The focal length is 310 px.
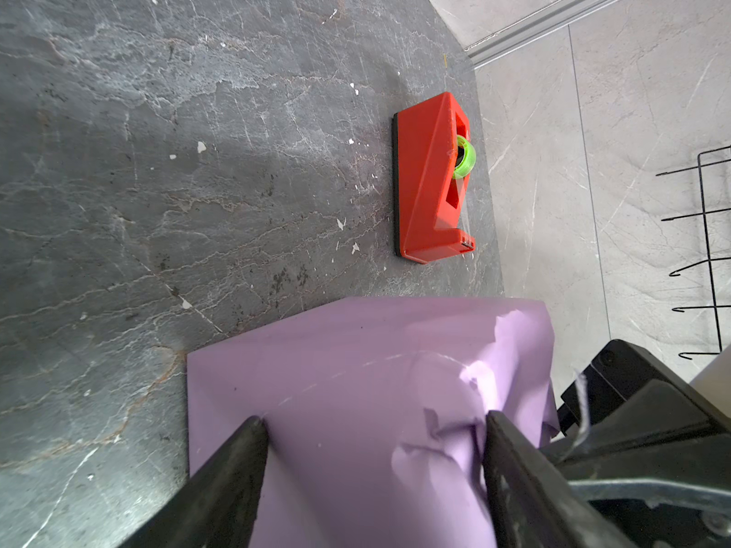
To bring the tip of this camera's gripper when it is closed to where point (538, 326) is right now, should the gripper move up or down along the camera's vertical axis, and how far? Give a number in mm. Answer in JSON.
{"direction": "up", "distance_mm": 25}

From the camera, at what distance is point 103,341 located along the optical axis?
0.419 ft

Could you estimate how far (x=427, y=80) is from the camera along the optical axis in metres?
0.423

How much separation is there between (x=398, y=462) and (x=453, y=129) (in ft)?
0.953

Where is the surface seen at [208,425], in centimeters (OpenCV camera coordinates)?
(-6.6, 5.9, 13.3)

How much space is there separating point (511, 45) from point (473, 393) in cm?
77.9

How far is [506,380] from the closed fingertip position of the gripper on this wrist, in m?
0.049

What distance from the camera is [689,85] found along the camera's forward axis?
1.639 ft

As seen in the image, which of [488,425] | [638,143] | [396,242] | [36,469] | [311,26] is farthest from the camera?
[638,143]

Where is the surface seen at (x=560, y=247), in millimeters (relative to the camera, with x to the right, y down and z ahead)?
(419, -55, 644)

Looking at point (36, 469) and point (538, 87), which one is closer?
point (36, 469)

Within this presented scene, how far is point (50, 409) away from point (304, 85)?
22.3 centimetres

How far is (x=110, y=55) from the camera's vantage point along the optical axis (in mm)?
135

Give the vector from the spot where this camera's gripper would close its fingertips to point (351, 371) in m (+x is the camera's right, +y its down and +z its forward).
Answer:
(-0.006, -0.019, -0.002)

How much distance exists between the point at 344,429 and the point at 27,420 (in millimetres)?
114

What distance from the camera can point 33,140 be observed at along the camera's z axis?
115 mm

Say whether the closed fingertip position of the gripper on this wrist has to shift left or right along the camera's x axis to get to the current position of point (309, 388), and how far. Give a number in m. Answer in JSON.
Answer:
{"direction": "left", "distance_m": 0.018}

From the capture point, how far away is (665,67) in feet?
1.681

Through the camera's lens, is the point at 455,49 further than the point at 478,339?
Yes

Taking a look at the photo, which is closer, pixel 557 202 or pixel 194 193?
pixel 194 193

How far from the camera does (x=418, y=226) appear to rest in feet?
0.984

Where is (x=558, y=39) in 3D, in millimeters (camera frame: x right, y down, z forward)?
(392, -447, 593)

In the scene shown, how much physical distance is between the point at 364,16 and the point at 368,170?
15.7 cm

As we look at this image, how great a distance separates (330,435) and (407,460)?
2.2 cm

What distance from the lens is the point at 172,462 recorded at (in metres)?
0.144

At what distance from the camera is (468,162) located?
0.990ft

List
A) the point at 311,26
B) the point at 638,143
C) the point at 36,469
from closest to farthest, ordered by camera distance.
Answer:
1. the point at 36,469
2. the point at 311,26
3. the point at 638,143
